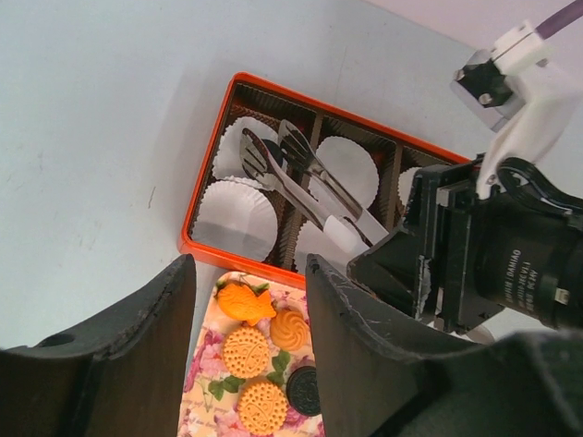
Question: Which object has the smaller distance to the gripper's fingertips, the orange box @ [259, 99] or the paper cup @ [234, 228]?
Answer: The paper cup

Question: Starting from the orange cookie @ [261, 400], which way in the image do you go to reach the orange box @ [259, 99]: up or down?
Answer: Up

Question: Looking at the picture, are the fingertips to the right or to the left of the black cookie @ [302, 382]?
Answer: Left

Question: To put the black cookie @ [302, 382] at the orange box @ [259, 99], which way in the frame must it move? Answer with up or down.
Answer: Up

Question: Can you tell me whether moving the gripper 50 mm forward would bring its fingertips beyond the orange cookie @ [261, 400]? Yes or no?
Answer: Yes

